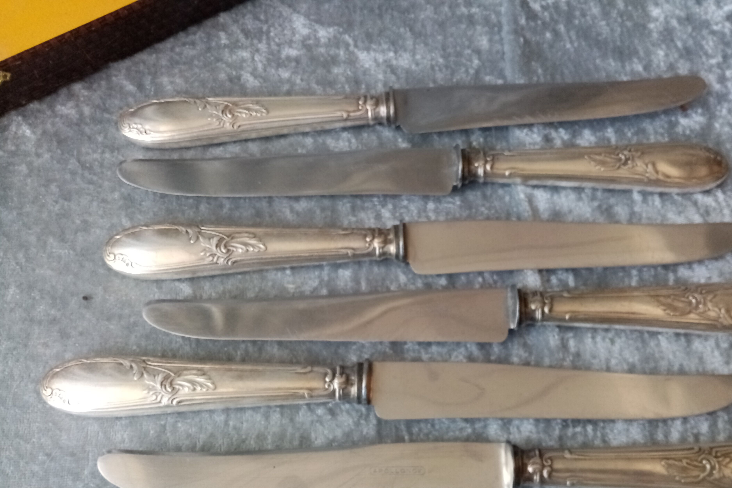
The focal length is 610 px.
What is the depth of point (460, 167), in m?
0.236
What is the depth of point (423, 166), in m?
0.236
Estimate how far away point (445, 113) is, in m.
0.245
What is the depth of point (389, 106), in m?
0.245
